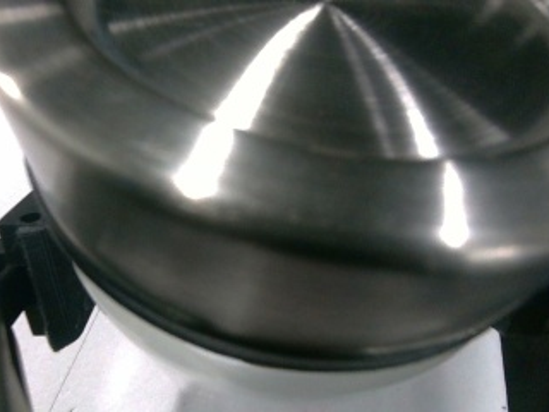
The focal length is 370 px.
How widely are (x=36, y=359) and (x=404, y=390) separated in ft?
0.561

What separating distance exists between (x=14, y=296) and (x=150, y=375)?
0.109 meters

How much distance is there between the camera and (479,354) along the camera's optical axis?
19.8cm

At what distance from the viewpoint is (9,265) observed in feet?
0.239

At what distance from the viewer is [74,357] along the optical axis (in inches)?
6.38

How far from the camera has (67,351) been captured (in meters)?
0.163

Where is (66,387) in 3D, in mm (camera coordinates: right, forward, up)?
(-91, 155, -79)

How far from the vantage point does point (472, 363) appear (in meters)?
0.195

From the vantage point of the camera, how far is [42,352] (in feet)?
0.528

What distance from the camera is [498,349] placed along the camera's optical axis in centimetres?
20.1

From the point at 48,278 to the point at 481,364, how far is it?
8.05 inches

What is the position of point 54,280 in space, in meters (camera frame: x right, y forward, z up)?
(-0.047, 0.076, -0.016)

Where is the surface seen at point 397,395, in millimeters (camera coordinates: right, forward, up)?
(57, 180, -90)

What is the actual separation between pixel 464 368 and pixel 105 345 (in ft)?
0.576

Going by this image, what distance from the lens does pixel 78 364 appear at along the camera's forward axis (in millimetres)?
161

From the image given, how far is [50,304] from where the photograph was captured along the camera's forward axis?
7.6 cm
